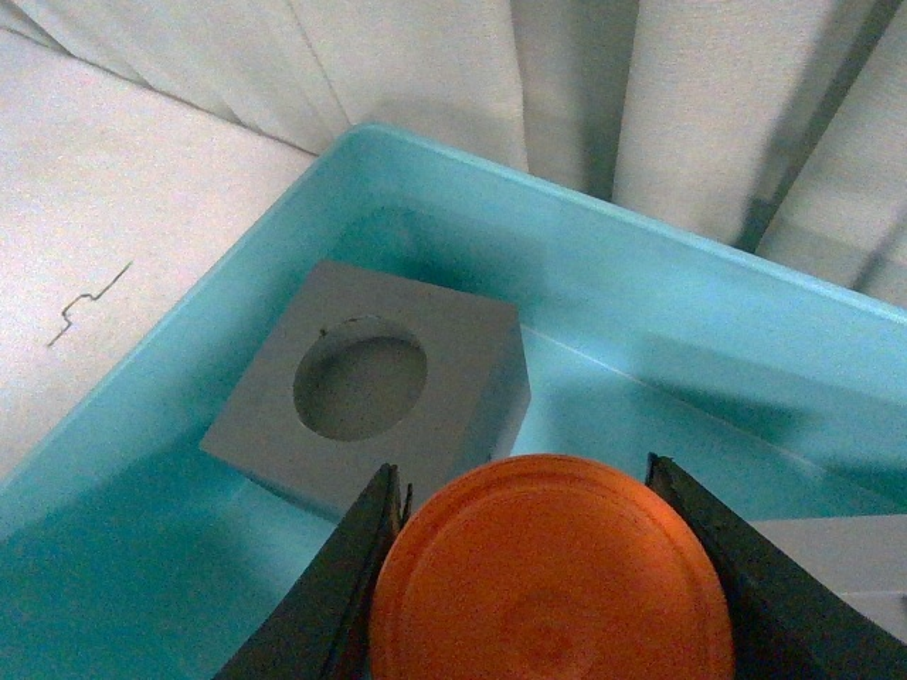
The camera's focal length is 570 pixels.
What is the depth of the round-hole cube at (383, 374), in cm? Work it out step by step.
Actual size: about 9.4 cm
Opposite edges: (331, 511), (418, 284)
Apparent size = sqrt((418 - 331)^2 + (511 - 284)^2) = 243 px
Distance = focal length * actual size / apparent size = 570 * 9.4 / 243 = 22.0 cm
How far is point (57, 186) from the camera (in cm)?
44.5
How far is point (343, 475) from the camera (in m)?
0.193
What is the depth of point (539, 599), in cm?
7.0
